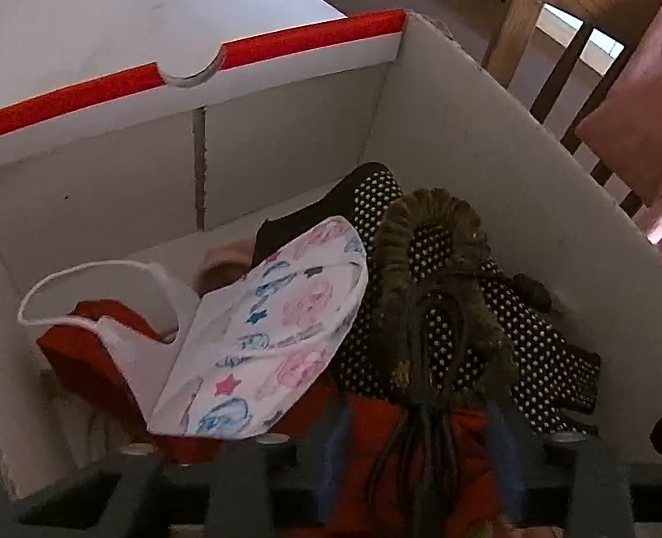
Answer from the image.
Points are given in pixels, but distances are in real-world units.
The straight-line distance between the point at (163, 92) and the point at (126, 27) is 0.215 meters.
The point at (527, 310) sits 0.212 meters from the camera.
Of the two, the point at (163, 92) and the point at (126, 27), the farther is the point at (126, 27).
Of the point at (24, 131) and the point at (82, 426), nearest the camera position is the point at (24, 131).
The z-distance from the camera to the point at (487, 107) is 0.239 meters.
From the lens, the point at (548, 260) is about 0.236 meters away.
